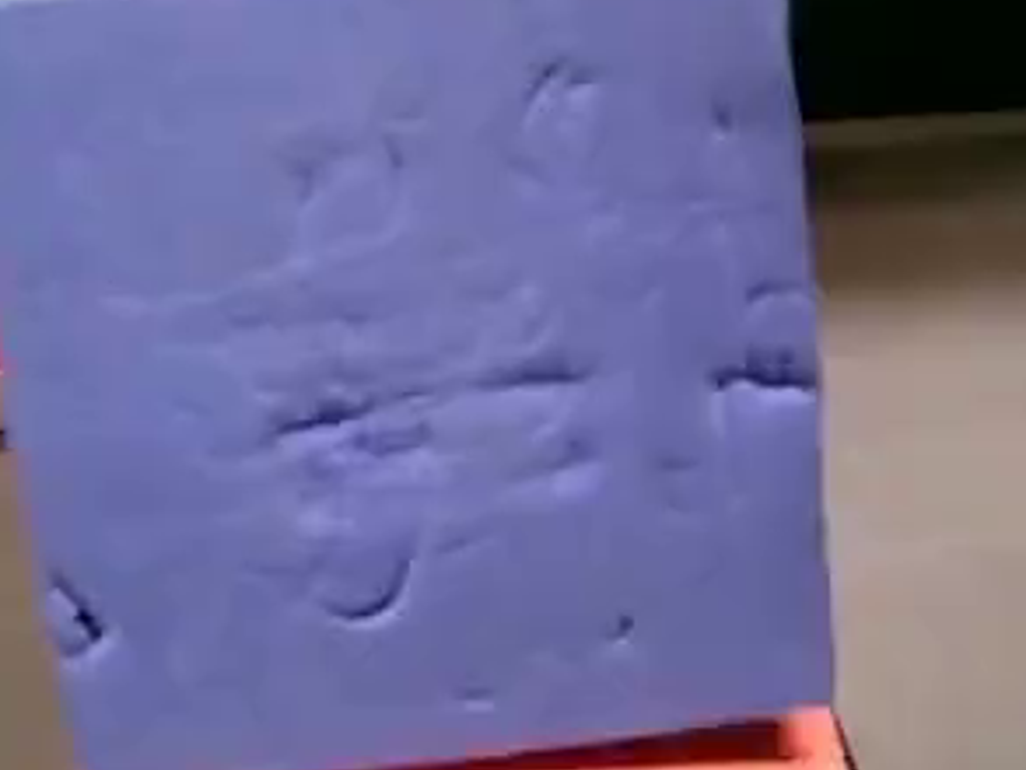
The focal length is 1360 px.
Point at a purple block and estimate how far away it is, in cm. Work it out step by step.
Location: (404, 306)
Edge pixels: (8, 403), (815, 313)
Apparent span = sqrt((815 - 8)**2 + (403 - 313)**2) = 812 px
Actual span ~ 5.8 cm
Depth = focal length * actual span / apparent span = 1360 * 5.8 / 812 = 9.7 cm
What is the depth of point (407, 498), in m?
0.099
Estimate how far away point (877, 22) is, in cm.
133.2
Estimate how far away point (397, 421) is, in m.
0.098
